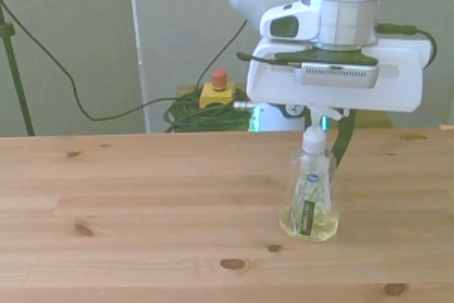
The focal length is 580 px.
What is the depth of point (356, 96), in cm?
66.5
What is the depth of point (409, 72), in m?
0.64
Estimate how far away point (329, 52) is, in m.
0.64
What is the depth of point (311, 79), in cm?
66.7
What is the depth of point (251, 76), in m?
0.68
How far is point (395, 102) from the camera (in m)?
0.66
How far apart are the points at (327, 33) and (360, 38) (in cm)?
3.5
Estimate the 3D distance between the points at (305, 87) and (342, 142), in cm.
8.4
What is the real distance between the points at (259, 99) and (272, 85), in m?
0.02
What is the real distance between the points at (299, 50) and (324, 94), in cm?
6.3
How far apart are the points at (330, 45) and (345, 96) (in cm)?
7.1
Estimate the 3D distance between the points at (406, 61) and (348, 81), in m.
0.07
